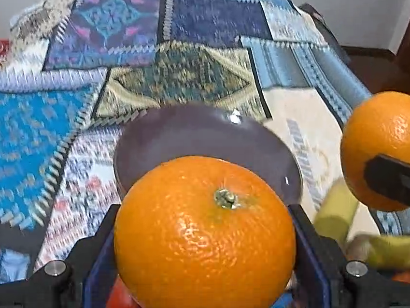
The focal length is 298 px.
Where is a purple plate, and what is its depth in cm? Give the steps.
Location: (169, 131)
Endpoints: (115, 148), (293, 156)
Apparent size = sqrt((293 - 115)^2 + (156 - 148)^2) = 178 px
Physical size ≈ 19.6 cm
Distance = focal length * physical size / apparent size = 298 * 19.6 / 178 = 32.8 cm
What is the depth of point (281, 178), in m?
0.31
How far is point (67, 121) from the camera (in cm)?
36.1
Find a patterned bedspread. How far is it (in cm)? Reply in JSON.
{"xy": [14, 141], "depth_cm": 30.9}
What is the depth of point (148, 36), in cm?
50.2
